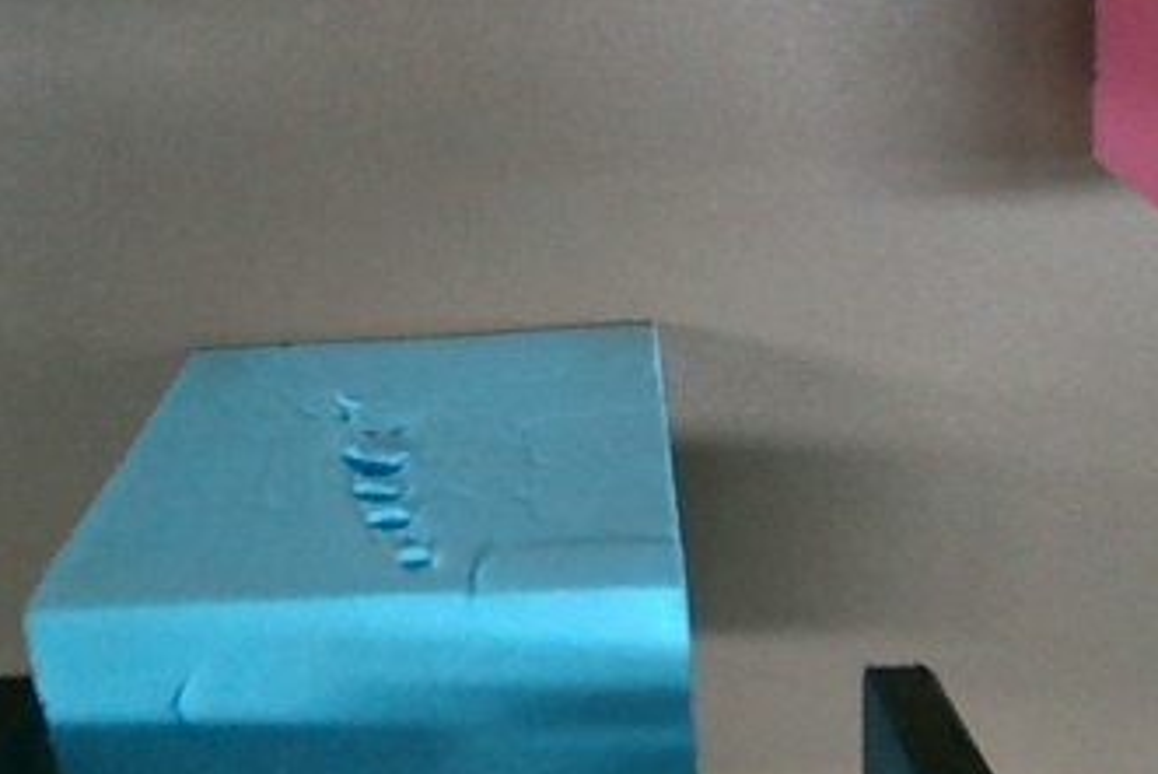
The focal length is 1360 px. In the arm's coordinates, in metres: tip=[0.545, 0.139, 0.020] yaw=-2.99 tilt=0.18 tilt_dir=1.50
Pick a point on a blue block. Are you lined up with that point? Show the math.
Blue block: pixel (376, 754)
Going straight down, the gripper lands at: (468, 691)
Error right in the picture ≈ -0.005 m
Error up in the picture ≈ 0.020 m (measured in the arm's xy plane; from this camera angle, the point appears below the landing spot)
Picture right, in the arm's axes = (cos(yaw), sin(yaw)) = (cos(-2.99), sin(-2.99)) = (-0.989, -0.151)
Picture up, in the arm's axes = (-sin(yaw), cos(yaw)) = (0.151, -0.989)
Move = error right × picture right + error up × picture up = -0.005 × (-0.989, -0.151) + 0.020 × (0.151, -0.989) = (0.008, -0.019) m
New position = tip + move = (0.545, 0.139) + (0.008, -0.019) = (0.553, 0.120) m
Distance to move = √(0.008² + (-0.019)²) = 0.021 m
Lined up (within 0.02 m)? 0.021 ≥ 0.02, so no
